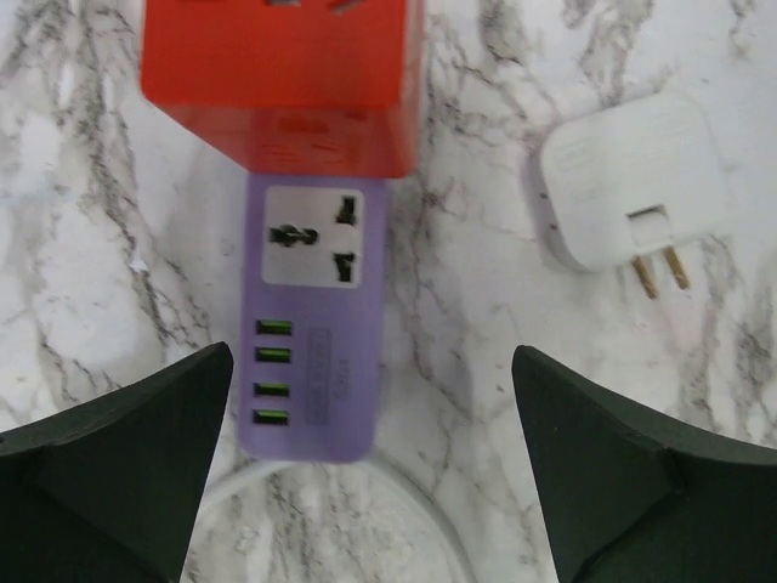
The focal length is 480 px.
A ruler laid along the purple power strip would read about 9.7 centimeters.
The true width of the purple power strip is 4.8 centimeters.
